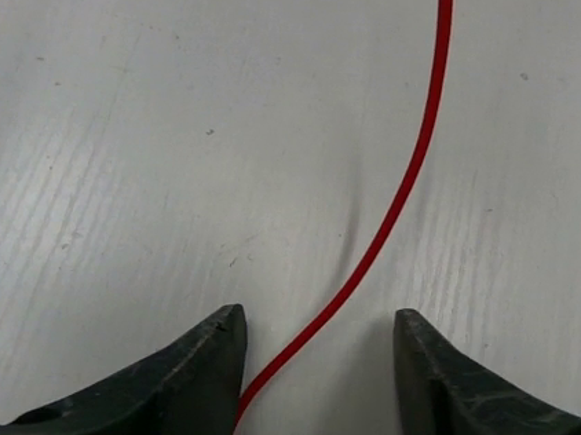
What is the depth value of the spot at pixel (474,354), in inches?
The depth is 5.9 inches.
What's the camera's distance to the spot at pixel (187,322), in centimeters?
It's about 15.5 centimeters away.
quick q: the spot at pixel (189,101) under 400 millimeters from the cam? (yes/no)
yes
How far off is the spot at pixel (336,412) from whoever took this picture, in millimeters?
It's 147 millimeters away.
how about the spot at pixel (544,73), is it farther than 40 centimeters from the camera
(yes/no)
no
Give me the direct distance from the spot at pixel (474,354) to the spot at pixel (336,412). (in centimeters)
4.3 centimeters or so.
